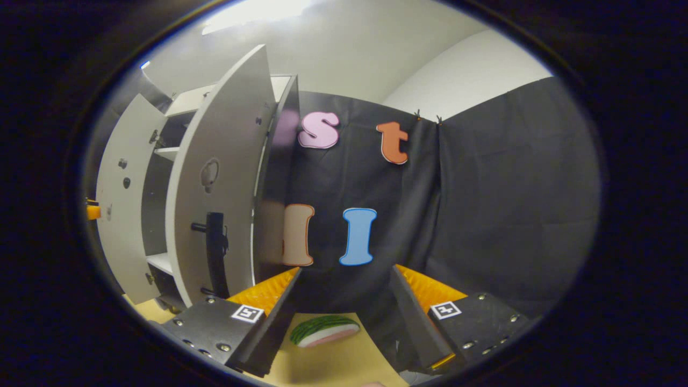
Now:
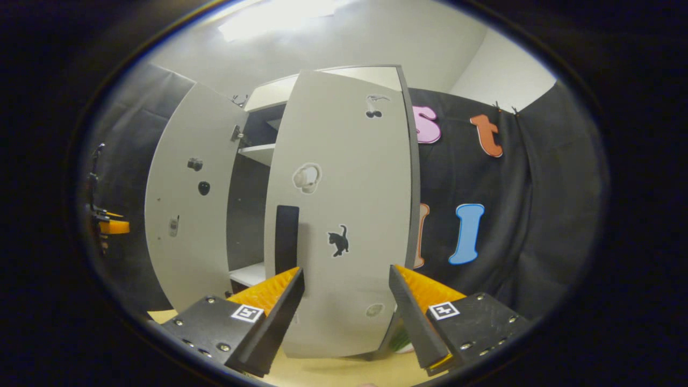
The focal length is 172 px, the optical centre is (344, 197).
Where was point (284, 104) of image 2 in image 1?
[194, 111]
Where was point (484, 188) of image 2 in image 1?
[379, 193]
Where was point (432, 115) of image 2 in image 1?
[335, 121]
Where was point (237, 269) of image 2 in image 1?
[153, 255]
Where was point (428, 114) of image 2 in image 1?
[330, 120]
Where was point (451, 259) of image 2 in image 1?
[342, 260]
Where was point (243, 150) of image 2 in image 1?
[158, 150]
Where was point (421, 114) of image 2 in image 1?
[323, 120]
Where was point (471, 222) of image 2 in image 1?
[361, 226]
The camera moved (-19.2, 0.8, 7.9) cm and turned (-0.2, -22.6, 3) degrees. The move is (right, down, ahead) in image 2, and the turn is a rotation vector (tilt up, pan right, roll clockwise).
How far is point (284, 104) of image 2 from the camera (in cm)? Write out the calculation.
Same point in image 1: (194, 111)
Lens distortion: too large to triangulate
Depth ≈ 44.2 cm
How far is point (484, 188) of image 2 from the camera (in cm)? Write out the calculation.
Same point in image 1: (379, 193)
Lens distortion: too large to triangulate
Depth ≈ 61.8 cm
